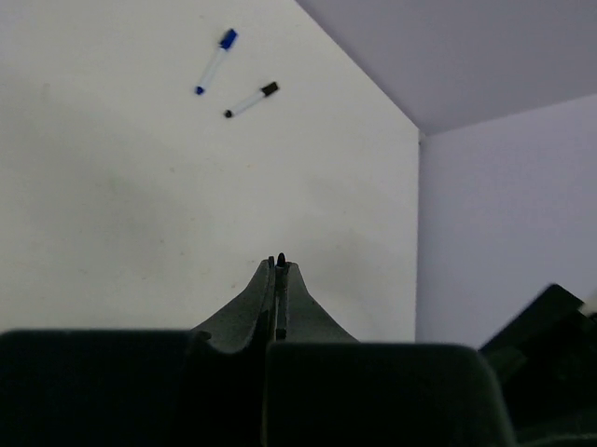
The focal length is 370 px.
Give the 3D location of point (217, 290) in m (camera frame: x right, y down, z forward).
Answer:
(-0.090, 0.073, 0.413)

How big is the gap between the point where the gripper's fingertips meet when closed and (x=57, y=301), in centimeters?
24.2

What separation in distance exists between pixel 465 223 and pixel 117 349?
2.920 feet

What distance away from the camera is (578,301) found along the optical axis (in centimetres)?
22.9

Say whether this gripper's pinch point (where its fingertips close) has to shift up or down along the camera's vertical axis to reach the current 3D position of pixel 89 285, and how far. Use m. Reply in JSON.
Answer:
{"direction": "down", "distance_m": 0.034}

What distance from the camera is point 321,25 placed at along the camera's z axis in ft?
2.02

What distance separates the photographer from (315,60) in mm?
592

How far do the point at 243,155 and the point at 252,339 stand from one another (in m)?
0.41

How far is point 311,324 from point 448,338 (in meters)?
0.81

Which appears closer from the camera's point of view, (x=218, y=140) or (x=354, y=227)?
(x=218, y=140)

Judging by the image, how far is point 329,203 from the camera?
1.933ft

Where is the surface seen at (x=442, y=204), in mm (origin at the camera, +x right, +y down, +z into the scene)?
(350, -52, 875)

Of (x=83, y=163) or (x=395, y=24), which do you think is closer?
(x=83, y=163)

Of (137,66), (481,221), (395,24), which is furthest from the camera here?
(481,221)

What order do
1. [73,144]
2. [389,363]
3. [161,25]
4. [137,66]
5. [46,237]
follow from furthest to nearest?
[161,25] → [137,66] → [73,144] → [46,237] → [389,363]

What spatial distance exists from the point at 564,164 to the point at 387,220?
37.6 cm

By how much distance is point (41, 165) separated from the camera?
29.3cm

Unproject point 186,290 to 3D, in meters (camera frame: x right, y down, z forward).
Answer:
(-0.117, 0.068, 0.383)

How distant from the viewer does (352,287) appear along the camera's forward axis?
0.62 metres

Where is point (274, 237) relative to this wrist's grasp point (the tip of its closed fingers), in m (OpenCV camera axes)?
(-0.024, -0.003, 0.339)

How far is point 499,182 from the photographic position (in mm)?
802

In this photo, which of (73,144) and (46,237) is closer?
(46,237)

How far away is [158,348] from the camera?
0.04 m

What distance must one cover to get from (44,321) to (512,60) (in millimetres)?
792

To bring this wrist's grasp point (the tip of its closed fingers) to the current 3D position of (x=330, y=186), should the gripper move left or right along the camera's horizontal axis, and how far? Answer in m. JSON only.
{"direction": "right", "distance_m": 0.060}

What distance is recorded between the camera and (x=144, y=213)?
35.6 cm

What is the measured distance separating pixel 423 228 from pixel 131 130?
2.370 feet
